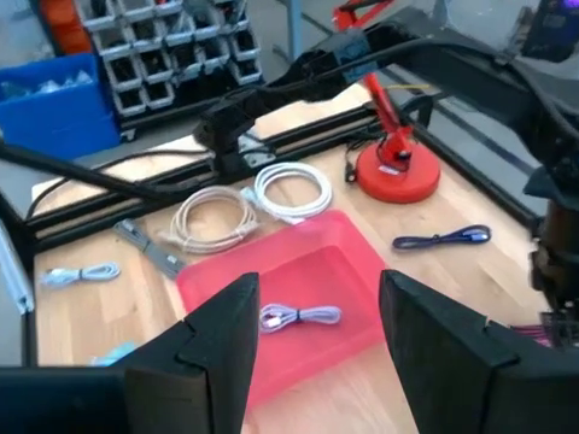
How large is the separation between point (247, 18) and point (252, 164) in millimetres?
1736

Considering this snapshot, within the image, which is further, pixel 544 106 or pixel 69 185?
pixel 69 185

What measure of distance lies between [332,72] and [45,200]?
58.6 cm

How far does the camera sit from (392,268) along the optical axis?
0.57 m

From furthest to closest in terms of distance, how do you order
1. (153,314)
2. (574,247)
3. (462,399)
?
(153,314), (574,247), (462,399)

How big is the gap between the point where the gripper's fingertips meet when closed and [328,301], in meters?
0.44

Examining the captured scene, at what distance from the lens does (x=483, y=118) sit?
2.24 meters

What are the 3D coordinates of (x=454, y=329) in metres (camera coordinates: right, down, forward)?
(0.029, 0.020, 0.070)

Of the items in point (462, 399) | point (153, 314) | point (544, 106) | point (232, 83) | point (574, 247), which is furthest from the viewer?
point (232, 83)

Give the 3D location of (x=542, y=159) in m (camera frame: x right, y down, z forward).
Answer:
(0.206, -0.047, 0.319)

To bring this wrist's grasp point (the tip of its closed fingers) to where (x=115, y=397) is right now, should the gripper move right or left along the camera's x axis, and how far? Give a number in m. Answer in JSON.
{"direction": "left", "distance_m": 0.023}

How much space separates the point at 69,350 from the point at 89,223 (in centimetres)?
21.8

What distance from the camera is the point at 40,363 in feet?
1.62

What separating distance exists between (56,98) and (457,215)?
1998 millimetres

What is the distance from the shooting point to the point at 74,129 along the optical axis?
79.14 inches

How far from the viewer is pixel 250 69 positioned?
230.6cm

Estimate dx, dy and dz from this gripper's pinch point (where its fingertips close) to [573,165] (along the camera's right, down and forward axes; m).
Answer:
(0.212, -0.059, 0.193)

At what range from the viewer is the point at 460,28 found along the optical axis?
2.99 m

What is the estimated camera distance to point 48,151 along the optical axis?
2038 mm

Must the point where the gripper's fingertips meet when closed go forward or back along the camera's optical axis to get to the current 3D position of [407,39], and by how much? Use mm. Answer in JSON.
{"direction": "forward", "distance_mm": 231}

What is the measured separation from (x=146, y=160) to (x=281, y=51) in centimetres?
235.0

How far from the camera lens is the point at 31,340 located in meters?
0.52

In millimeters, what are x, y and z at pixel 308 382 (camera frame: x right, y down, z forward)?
(22, 200, 466)

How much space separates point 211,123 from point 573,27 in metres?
2.49

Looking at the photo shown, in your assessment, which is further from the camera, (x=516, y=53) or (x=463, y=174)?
(x=516, y=53)

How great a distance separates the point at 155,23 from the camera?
1.93 m

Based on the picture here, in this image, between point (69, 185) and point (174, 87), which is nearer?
point (69, 185)
